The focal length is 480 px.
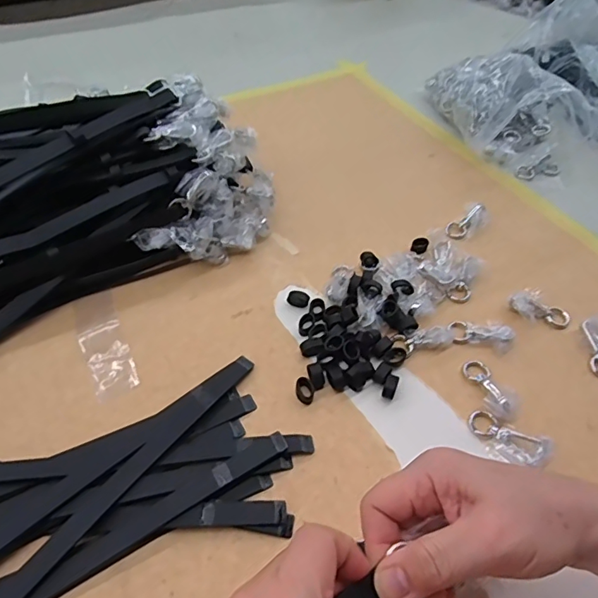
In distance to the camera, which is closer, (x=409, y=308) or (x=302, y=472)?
(x=302, y=472)

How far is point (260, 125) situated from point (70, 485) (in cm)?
55.6

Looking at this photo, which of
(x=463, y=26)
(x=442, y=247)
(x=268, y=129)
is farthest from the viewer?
(x=463, y=26)

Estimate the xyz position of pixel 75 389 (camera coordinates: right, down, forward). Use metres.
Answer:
(-0.184, 0.074, 0.393)

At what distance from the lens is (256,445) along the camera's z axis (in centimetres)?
35.5

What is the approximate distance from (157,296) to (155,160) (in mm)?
133

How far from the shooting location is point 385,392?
394mm

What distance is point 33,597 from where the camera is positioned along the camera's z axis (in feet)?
0.971

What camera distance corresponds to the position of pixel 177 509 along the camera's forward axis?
1.070 feet

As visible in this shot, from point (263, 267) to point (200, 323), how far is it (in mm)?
93

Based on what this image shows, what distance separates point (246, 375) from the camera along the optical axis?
404mm

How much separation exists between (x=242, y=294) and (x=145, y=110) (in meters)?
0.218

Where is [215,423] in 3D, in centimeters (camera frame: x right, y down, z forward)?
(-6.5, 9.8, 37.3)

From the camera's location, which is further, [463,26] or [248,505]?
[463,26]

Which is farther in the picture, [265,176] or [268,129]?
[268,129]

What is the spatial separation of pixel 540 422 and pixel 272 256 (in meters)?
0.292

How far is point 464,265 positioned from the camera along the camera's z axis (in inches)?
19.07

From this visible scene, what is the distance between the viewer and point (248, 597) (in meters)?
0.206

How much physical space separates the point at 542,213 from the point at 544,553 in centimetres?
44.3

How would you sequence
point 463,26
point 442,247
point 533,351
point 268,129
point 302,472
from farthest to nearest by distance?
1. point 463,26
2. point 268,129
3. point 442,247
4. point 533,351
5. point 302,472

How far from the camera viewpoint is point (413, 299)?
1.493 feet

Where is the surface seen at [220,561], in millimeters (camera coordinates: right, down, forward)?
(-51, 173, 313)

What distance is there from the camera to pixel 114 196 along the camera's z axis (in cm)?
45.3
